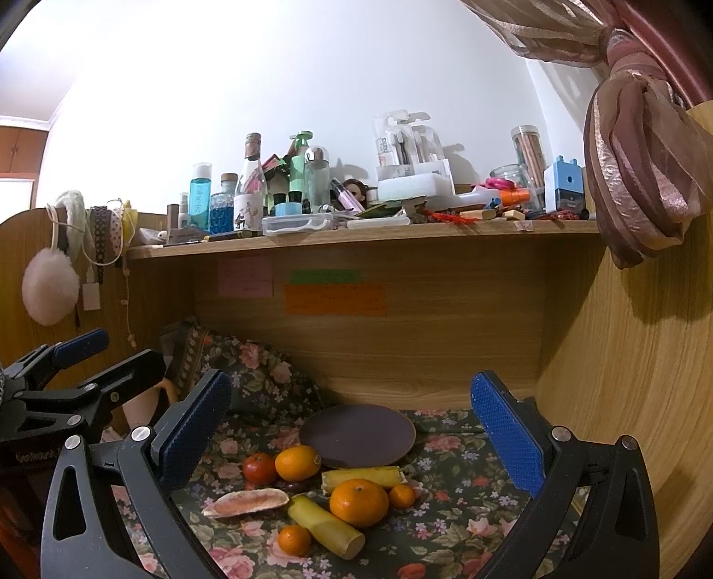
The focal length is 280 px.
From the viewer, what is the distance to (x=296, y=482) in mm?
314

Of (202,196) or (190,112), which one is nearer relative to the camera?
(202,196)

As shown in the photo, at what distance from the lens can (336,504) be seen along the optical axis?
250 millimetres

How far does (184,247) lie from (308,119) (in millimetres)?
379

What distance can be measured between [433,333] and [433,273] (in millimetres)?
112

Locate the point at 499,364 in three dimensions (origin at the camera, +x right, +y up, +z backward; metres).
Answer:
(0.280, -0.144, -0.492)

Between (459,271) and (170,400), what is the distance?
0.575 meters

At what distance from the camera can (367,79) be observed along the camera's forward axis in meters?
0.492

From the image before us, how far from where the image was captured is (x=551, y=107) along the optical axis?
0.375 m

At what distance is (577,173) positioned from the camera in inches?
11.13

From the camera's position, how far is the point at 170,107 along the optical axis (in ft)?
1.986

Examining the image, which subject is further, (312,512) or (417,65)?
(417,65)

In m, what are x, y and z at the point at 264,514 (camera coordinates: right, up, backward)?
(-0.111, -0.276, -0.255)

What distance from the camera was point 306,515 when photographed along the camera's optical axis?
0.776 ft

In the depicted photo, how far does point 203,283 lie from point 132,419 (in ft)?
1.190

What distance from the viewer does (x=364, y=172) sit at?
0.523 m

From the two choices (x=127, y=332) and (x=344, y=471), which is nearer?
(x=344, y=471)
